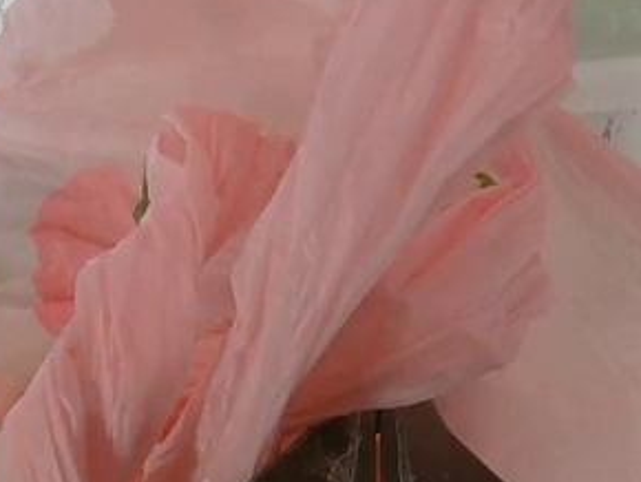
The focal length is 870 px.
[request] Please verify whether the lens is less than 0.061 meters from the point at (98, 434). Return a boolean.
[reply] false
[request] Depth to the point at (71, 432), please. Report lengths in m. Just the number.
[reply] 0.122
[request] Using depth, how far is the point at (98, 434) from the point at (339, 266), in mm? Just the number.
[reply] 44
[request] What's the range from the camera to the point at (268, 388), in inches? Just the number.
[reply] 4.1
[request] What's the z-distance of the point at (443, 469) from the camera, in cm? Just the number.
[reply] 9.4
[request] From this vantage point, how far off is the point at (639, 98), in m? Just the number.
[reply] 0.217
